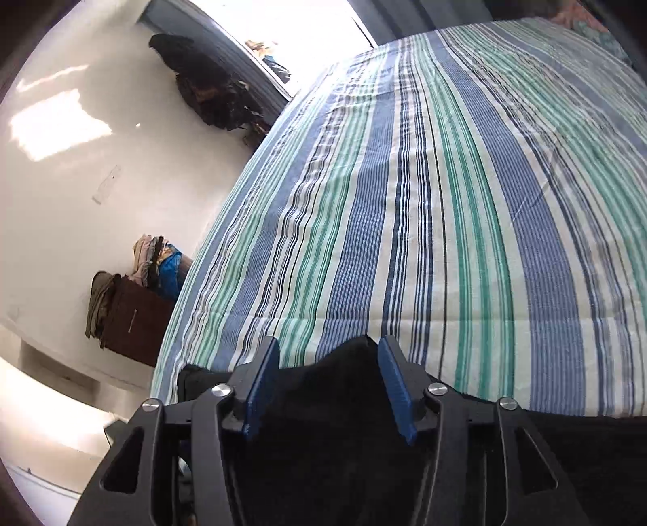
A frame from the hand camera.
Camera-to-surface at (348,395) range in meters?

0.189 meters

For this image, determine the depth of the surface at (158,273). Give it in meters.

1.241 meters

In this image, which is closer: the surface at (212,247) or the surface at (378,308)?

the surface at (378,308)

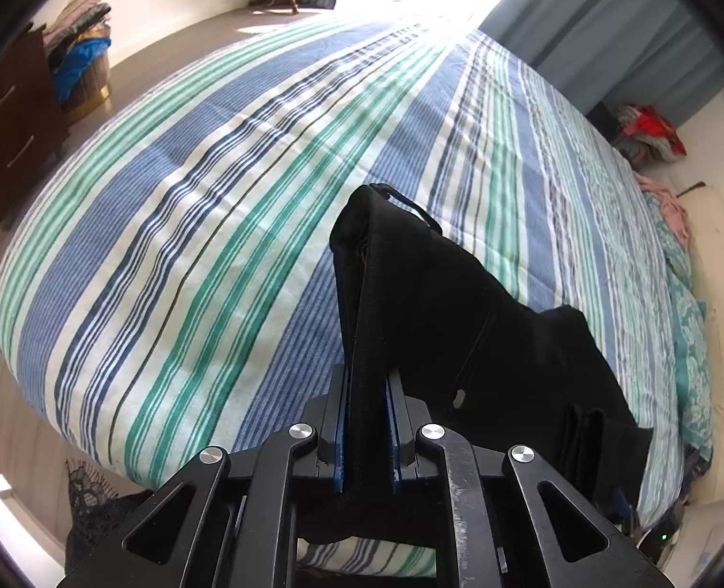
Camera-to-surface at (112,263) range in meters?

0.156 meters

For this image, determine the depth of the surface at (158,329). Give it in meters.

0.156 meters

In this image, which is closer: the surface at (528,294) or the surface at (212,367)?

the surface at (212,367)

